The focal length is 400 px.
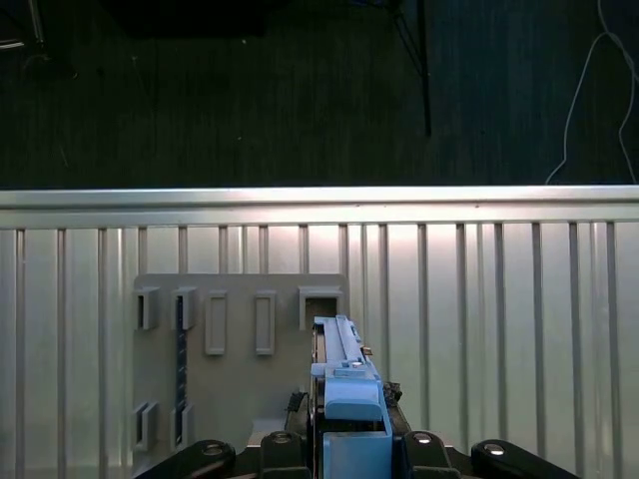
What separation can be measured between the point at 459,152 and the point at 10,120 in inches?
54.16

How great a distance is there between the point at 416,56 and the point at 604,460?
3.692ft

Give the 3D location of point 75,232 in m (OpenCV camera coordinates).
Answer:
(-0.239, -0.012, 0.383)

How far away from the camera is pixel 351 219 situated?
395 mm

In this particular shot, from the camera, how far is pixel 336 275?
38.5 cm

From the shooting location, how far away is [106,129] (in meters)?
1.191

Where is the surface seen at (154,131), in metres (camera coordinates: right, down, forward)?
(-0.503, -0.343, 1.195)

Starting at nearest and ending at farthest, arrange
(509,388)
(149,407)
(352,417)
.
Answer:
(352,417) < (149,407) < (509,388)

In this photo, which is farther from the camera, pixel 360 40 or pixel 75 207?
pixel 360 40

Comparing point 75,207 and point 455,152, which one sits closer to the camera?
point 75,207

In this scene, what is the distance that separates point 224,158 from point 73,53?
1.845ft

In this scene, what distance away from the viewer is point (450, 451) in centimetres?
11.1

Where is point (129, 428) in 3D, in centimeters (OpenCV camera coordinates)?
(-18.6, 18.0, 38.2)

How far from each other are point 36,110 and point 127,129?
280mm

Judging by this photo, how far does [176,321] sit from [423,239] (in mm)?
249

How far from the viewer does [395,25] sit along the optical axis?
1223mm

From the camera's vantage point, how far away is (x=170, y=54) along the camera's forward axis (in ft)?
3.938

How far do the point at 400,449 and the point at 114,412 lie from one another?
0.366 metres

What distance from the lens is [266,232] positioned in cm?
39.1

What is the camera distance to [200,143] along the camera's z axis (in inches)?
47.19

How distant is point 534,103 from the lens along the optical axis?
1246 millimetres

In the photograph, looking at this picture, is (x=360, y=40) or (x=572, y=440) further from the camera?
(x=360, y=40)

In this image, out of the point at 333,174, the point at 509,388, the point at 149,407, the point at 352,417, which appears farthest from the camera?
the point at 333,174
